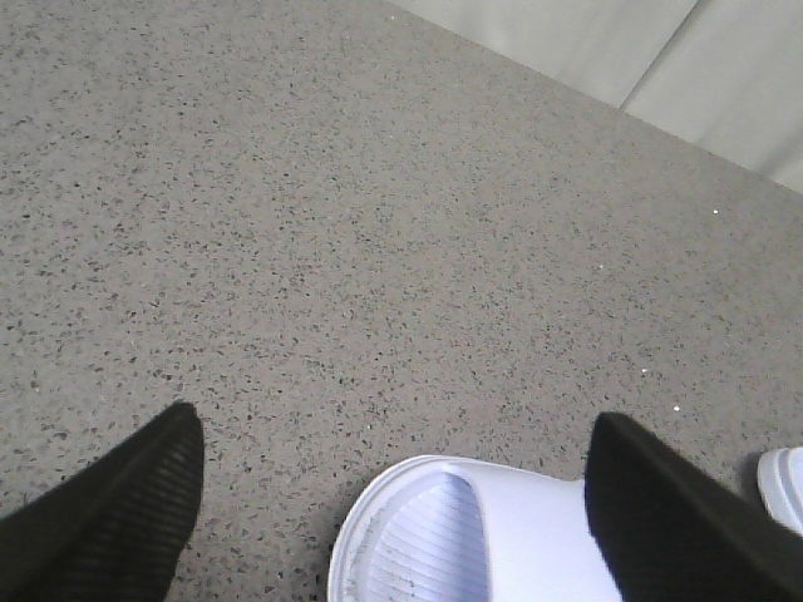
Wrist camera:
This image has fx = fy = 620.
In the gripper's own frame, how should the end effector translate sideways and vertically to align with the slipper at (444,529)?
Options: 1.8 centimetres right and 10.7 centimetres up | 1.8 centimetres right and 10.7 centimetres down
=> 1.8 centimetres right and 10.7 centimetres down
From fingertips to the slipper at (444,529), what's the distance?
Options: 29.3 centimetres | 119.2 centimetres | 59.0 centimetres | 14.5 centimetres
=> 14.5 centimetres
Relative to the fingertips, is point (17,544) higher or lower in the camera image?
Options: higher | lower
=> lower
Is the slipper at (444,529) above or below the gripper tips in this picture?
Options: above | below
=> below
